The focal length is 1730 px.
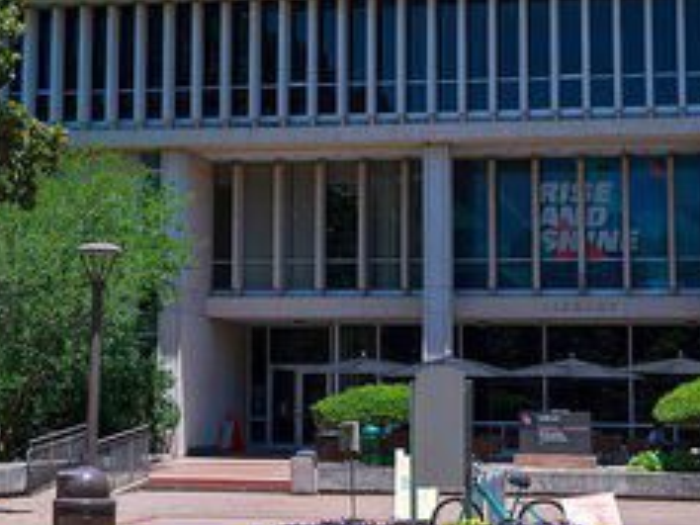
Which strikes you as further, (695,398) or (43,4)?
(43,4)

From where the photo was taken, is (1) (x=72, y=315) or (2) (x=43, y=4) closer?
(1) (x=72, y=315)

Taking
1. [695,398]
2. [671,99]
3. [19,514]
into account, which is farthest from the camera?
[671,99]

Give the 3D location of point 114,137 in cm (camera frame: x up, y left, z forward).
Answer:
(315, 598, 4352)

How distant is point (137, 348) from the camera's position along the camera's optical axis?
40.1 metres

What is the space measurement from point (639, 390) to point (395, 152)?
841cm

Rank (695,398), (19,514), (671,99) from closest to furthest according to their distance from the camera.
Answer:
(19,514) < (695,398) < (671,99)

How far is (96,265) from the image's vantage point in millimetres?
25177

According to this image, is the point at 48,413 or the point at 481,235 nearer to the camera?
the point at 48,413

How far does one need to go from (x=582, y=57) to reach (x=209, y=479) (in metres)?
14.1

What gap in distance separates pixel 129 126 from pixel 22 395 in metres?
10.1

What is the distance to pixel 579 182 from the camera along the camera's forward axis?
43.8 metres

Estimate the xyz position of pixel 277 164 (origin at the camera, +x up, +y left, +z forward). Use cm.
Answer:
(257, 192, 4533)

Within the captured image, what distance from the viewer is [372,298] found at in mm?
43917

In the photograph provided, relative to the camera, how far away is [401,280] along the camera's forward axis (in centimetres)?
4460

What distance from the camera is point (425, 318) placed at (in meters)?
43.2

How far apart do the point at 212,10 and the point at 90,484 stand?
29.8 metres

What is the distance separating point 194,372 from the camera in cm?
4391

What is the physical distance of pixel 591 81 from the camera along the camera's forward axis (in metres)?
42.5

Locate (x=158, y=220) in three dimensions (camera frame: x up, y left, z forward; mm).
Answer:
(905, 4171, 37544)

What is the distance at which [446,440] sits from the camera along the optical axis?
1875 centimetres

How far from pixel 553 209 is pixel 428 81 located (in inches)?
178

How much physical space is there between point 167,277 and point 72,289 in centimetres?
330
